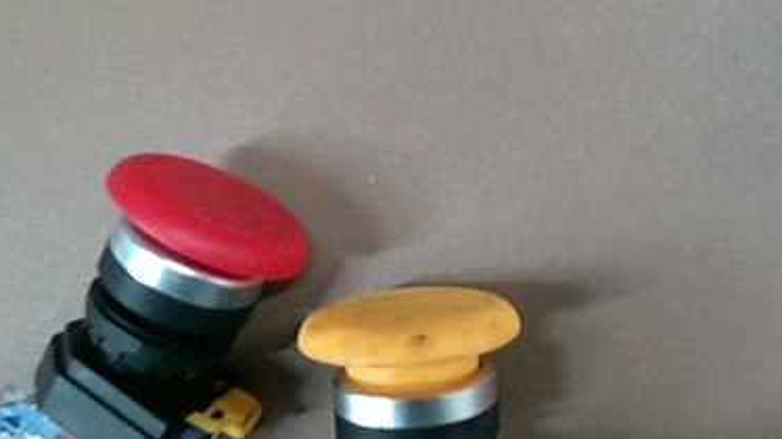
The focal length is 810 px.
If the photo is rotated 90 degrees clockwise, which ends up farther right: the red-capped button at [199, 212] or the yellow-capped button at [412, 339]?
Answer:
the red-capped button
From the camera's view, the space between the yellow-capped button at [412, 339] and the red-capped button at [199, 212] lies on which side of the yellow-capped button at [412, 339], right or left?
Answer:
left
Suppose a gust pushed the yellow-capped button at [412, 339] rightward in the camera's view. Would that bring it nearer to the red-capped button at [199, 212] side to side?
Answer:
no
